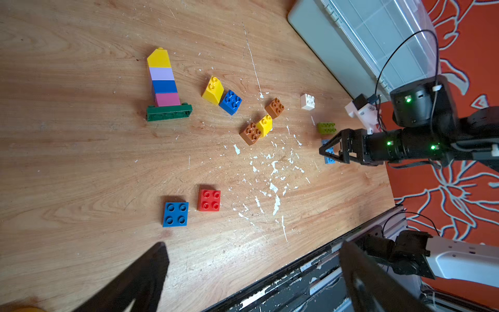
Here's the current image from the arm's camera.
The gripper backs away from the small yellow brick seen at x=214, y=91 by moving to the right.
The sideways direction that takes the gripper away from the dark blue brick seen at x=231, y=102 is right.
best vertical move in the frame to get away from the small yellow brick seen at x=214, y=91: down
